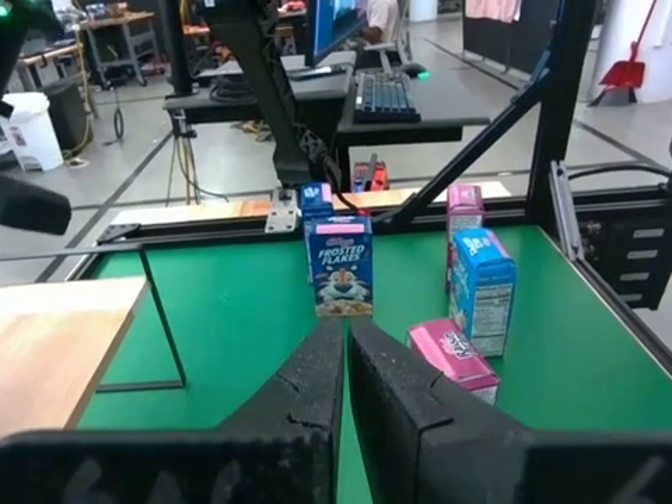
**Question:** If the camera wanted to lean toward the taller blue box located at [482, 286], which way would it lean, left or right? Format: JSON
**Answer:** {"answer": "right"}

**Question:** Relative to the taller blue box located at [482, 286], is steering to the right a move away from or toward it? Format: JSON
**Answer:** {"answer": "toward"}

